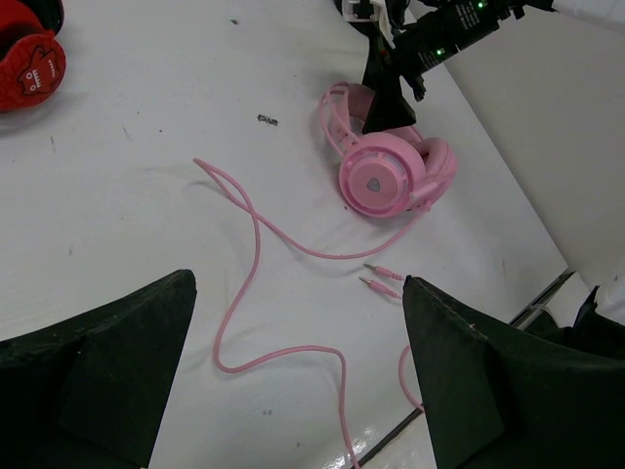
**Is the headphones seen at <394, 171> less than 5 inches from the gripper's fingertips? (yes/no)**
no

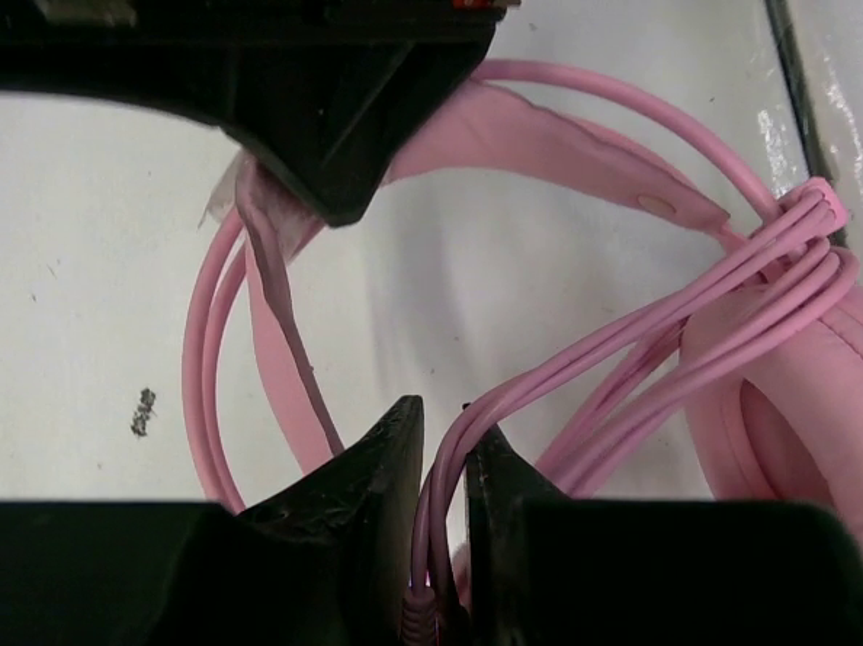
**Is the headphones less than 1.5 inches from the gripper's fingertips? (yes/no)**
no

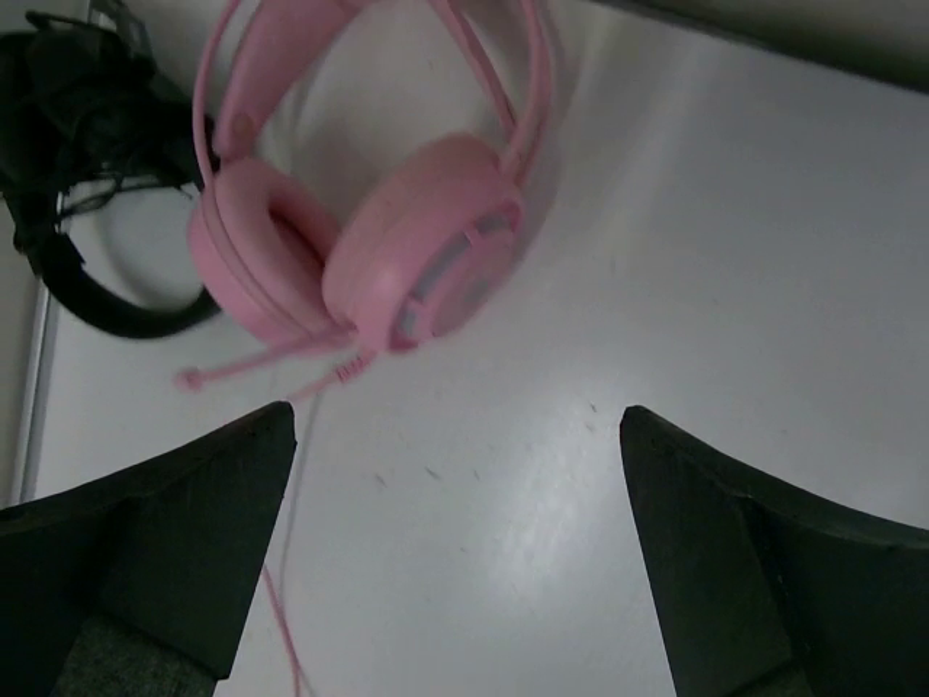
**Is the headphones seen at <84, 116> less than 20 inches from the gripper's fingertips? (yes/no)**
yes

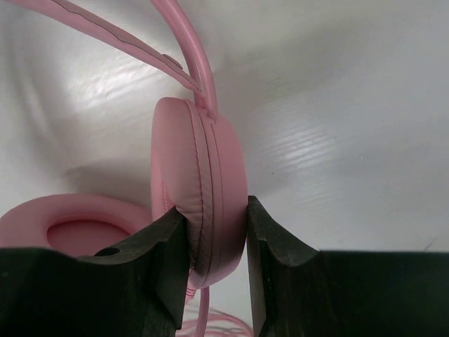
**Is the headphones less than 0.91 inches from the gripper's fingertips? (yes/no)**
no

